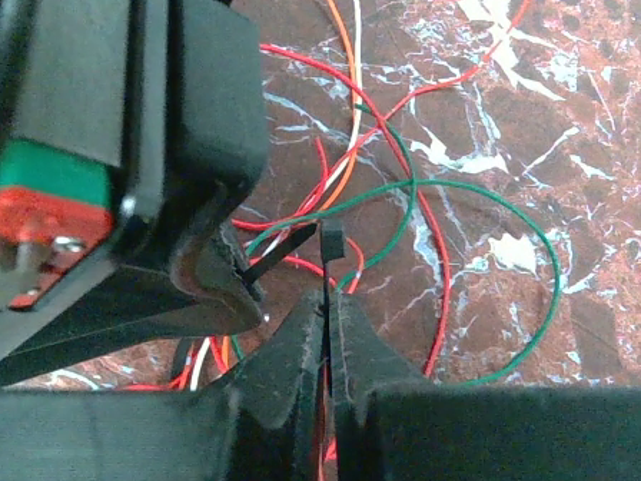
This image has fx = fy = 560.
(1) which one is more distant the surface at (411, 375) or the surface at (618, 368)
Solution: the surface at (618, 368)
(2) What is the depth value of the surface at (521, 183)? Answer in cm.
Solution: 23.0 cm
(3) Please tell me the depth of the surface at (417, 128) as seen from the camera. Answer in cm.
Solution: 22.8 cm
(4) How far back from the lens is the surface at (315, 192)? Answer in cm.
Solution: 21.1 cm
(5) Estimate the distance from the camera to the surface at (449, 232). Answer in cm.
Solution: 21.8 cm
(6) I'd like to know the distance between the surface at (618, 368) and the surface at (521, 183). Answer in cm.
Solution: 8.2 cm
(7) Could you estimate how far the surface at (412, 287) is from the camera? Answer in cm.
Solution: 20.9 cm
